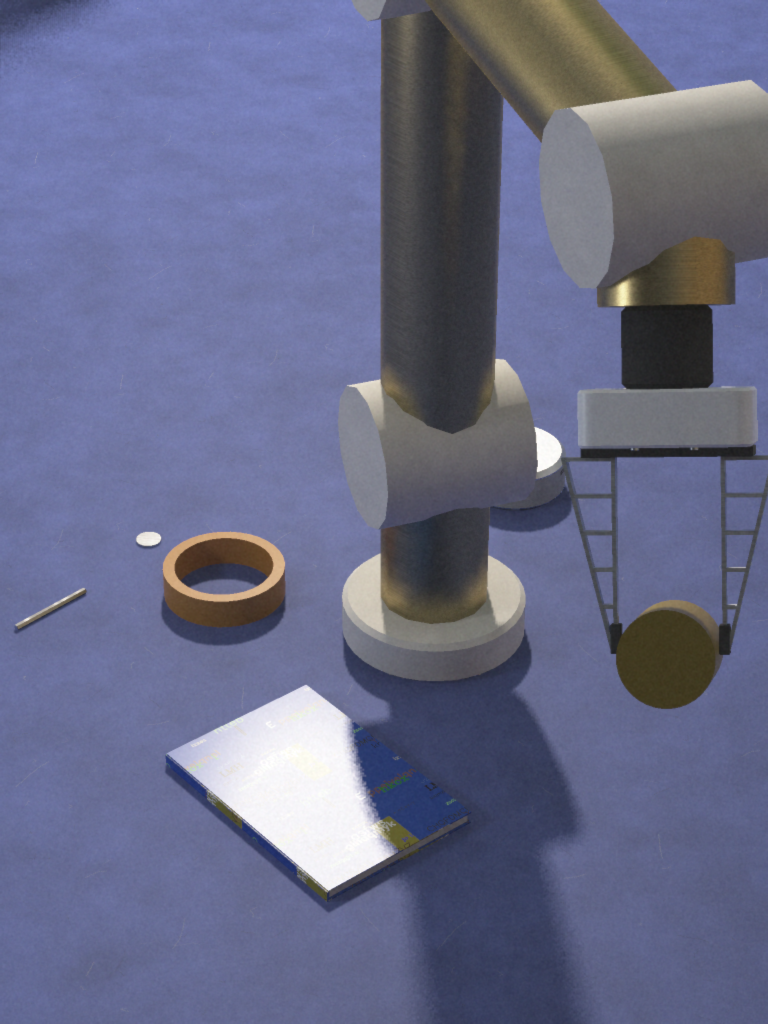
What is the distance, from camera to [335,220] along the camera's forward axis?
7.997 feet

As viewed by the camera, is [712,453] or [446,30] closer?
[712,453]

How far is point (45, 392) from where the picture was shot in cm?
216.2

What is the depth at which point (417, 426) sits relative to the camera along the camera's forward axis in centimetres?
172.5

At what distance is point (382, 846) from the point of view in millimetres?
1655

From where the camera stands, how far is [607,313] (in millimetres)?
2283

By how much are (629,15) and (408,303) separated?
4.255ft

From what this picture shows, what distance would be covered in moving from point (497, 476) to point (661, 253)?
38.4 cm

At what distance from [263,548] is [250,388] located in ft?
0.931

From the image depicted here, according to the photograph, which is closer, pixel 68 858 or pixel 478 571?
pixel 68 858

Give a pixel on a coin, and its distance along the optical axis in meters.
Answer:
[148,539], 1.970 meters

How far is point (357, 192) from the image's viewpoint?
2489mm

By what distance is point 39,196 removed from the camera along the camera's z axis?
2.479 meters

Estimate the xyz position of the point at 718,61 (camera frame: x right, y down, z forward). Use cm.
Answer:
(37.3, -50.2, 276.4)

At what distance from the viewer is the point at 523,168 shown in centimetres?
253.6

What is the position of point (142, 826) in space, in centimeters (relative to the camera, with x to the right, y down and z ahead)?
(-16.4, 21.4, 168.5)

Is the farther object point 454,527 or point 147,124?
point 147,124

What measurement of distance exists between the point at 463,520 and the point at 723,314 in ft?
1.956
